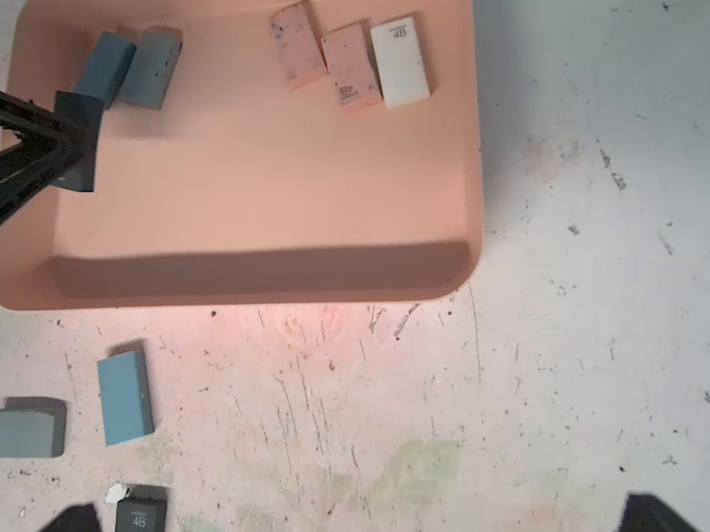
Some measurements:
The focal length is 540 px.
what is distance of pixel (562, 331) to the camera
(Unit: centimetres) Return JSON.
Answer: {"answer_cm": 27.3}
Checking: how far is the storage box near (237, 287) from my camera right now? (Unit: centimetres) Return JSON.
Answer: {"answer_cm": 31.0}
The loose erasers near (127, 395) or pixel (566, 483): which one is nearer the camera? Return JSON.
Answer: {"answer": "pixel (566, 483)"}
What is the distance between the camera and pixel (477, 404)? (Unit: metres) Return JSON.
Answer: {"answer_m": 0.276}
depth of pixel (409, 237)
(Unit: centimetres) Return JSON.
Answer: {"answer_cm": 29.3}
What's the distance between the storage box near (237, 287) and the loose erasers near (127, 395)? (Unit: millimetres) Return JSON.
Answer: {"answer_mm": 83}
